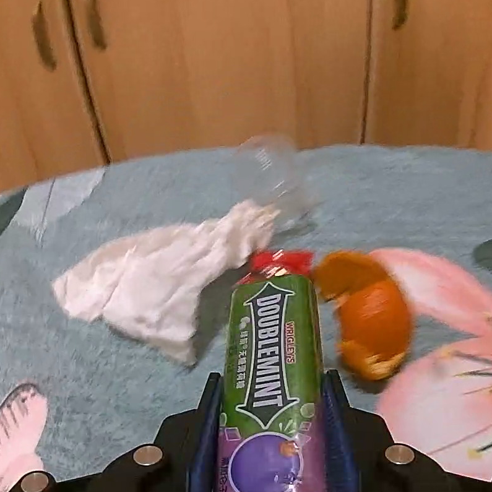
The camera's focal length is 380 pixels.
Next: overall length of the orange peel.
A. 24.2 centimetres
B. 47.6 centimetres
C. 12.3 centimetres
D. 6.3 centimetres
D. 6.3 centimetres
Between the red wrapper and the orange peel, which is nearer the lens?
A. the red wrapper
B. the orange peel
B. the orange peel
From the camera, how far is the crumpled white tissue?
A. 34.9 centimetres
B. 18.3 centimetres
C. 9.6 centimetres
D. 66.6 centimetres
B. 18.3 centimetres
